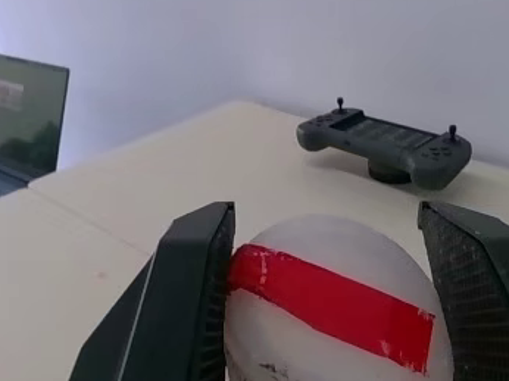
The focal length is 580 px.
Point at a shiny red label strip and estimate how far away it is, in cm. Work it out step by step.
Pixel: (330, 302)
Opposite edges: (233, 262), (428, 344)
Span in the image = √((428 - 233)² + (344 - 262)²) = 212 px
True span ≈ 3.0 cm
Distance from the camera = focal length × true span / span in the image = 580 × 3.0 / 212 = 8.2 cm
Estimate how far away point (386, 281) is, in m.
0.08
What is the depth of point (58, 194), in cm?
72.2
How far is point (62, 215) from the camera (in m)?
0.67
